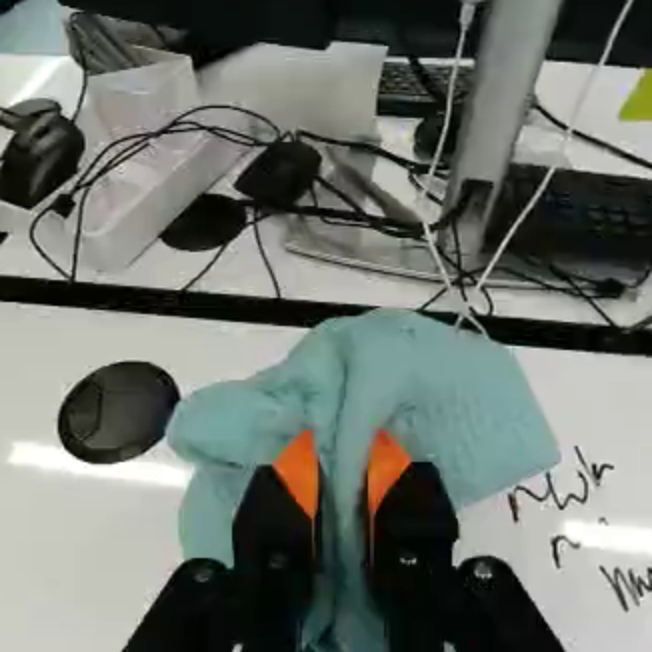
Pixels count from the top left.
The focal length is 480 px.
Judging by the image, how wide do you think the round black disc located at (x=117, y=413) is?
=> 8.8 cm
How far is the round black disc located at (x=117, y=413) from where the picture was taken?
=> 36.0 cm
